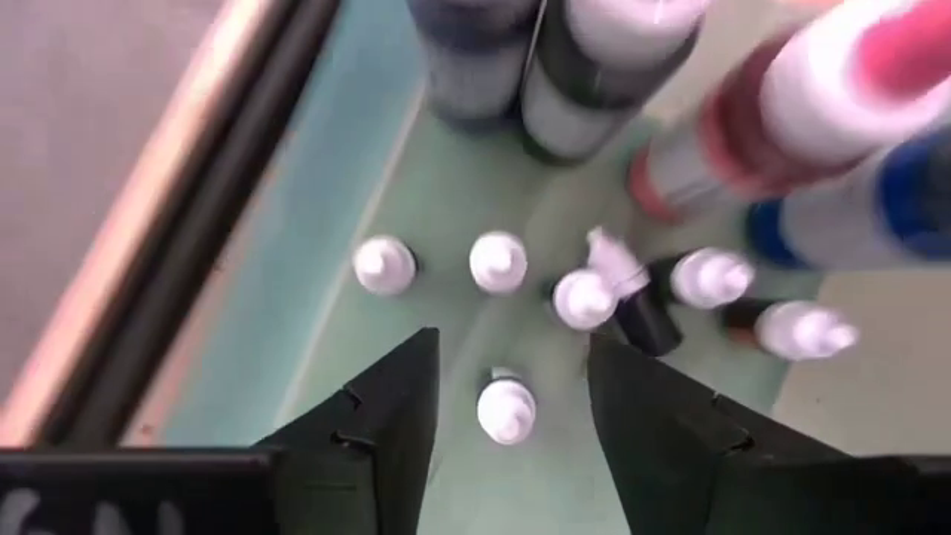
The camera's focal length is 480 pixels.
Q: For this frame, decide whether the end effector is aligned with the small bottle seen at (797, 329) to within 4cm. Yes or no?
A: no
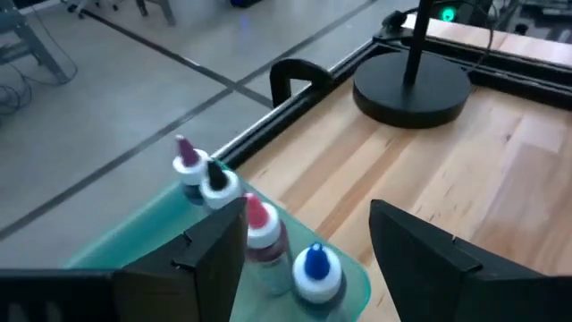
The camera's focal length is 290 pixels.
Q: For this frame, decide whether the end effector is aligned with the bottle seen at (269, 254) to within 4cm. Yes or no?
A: no
